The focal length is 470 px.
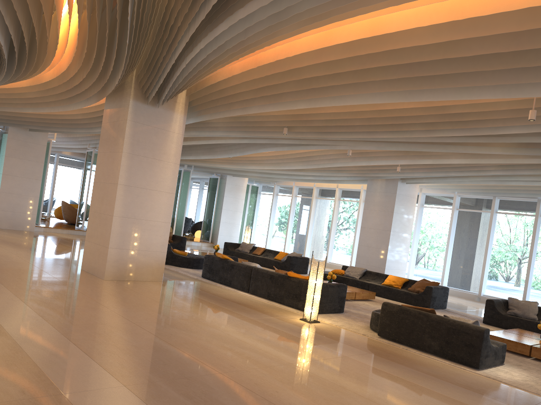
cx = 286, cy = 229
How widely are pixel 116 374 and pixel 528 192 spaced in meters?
13.4

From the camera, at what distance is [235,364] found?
16.6ft

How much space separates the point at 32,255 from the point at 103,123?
3.67 meters

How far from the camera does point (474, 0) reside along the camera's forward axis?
4.73 metres

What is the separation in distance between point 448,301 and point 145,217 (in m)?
9.28

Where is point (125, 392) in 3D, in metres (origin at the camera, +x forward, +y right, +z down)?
(3.88, -1.33, 1.35)

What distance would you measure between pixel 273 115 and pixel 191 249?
10.4 metres

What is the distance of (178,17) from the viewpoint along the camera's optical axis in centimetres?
557

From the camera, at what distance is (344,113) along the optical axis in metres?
8.98

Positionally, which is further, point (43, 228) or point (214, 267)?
point (43, 228)

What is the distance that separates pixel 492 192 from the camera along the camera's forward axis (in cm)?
1528

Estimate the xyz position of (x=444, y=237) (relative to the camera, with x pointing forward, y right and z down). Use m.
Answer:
(16.81, 5.64, 0.29)

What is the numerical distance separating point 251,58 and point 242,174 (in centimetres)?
1349

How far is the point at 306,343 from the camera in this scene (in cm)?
641

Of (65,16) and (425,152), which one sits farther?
(425,152)

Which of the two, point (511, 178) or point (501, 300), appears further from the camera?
point (511, 178)

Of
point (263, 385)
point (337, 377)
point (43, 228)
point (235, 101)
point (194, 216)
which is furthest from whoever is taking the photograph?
point (194, 216)

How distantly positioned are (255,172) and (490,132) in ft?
44.6

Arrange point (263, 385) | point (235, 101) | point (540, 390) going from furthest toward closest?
point (235, 101) > point (540, 390) > point (263, 385)

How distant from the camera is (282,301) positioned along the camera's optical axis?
912cm

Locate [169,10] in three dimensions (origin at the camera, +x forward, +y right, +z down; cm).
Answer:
(561, -141, -262)

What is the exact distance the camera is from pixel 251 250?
17.8m

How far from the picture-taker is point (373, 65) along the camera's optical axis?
6046 mm
